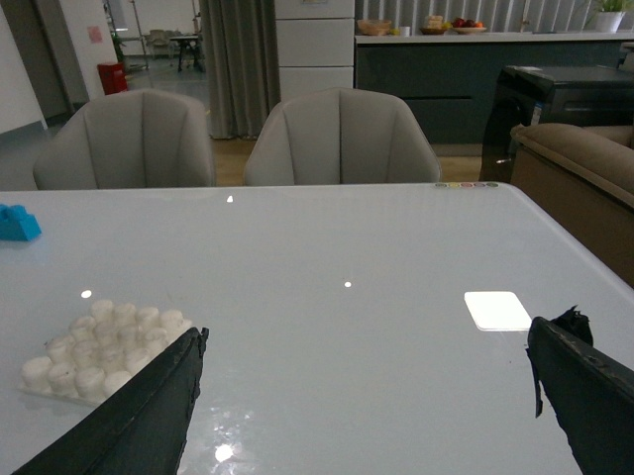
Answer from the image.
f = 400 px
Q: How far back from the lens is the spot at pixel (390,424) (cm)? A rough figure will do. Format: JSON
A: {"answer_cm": 37}
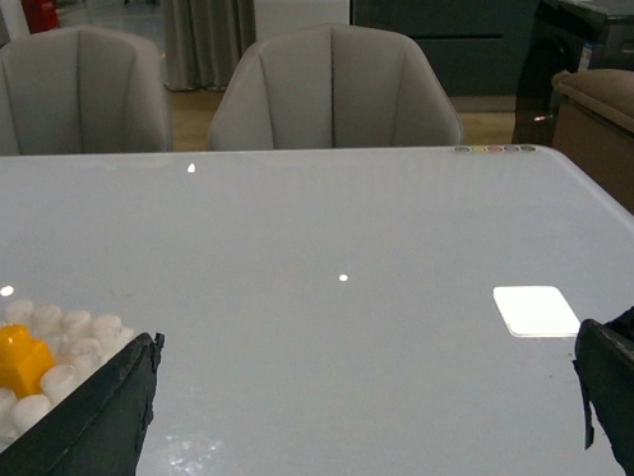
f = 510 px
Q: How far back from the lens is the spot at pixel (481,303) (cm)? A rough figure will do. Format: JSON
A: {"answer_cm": 53}
